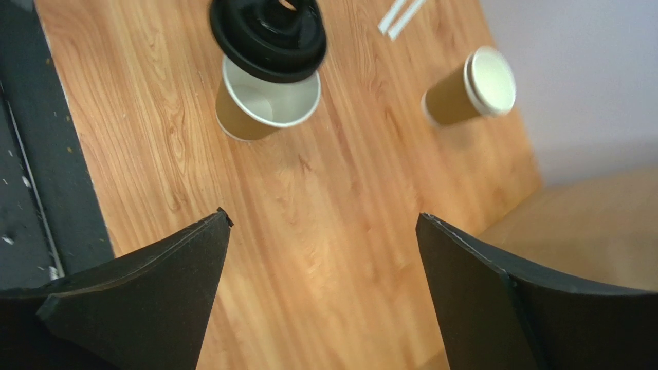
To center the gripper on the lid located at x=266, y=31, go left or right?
Left
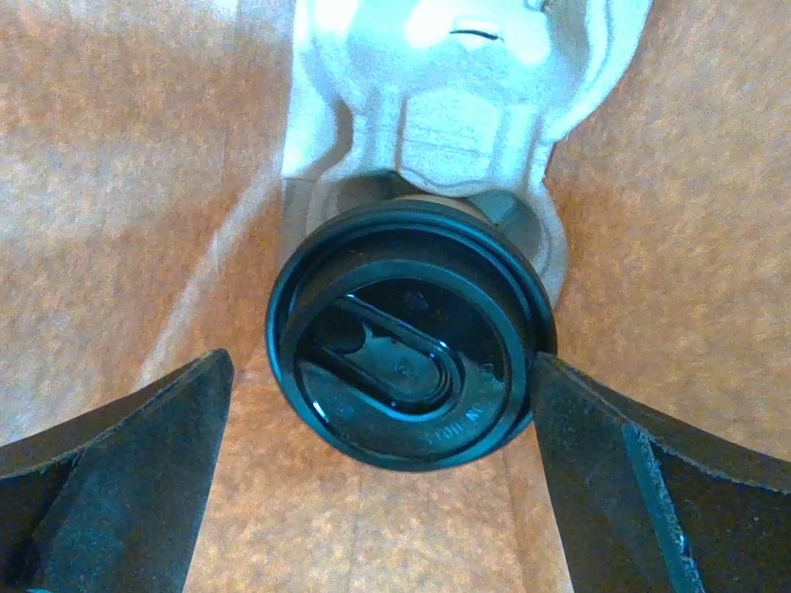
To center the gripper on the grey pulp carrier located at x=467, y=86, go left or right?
Right
